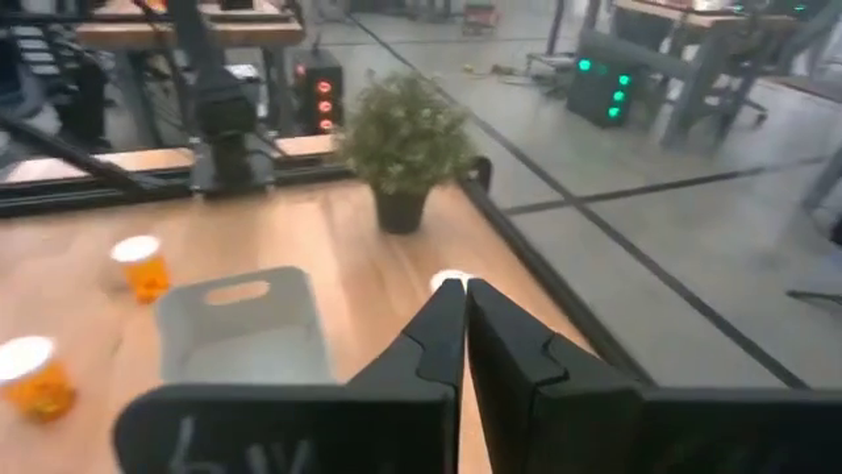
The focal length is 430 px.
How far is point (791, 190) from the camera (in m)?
2.810
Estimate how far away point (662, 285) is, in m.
1.933
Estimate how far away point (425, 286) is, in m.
0.532
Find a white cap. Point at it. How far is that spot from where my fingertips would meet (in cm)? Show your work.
Where the fingertips would meet: pixel (461, 307), depth ≈ 10.9 cm
White cap: pixel (138, 248), depth ≈ 46.7 cm
Ahead = object depth − fingertip depth = 46.7 − 10.9 = 35.8 cm
Right of the fingertips ≈ -32.2 cm
Down from the fingertips ≈ -0.4 cm
Straight-line distance = √(ahead² + right² + down²) = √(35.8² + (-32.2)² + (-0.4)²) = 48.2 cm
